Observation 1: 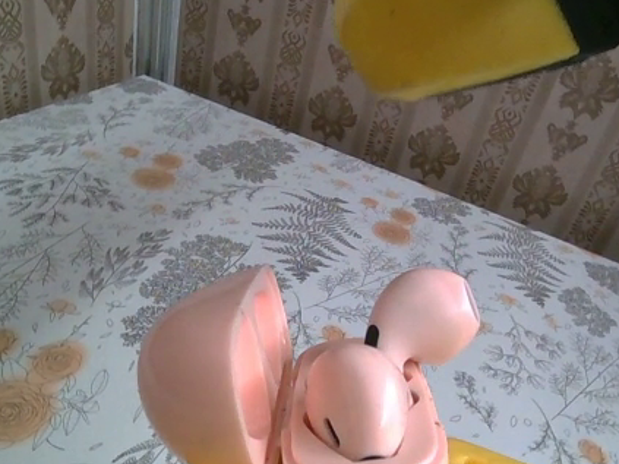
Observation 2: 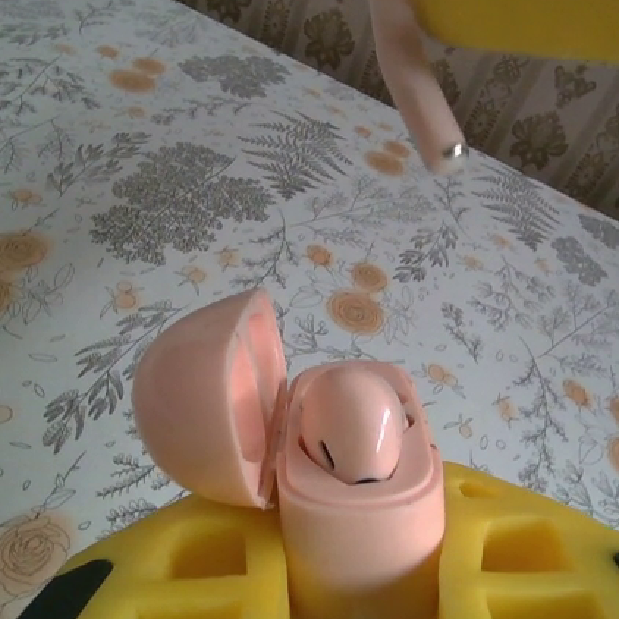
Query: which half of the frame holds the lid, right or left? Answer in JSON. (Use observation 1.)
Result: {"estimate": "left"}
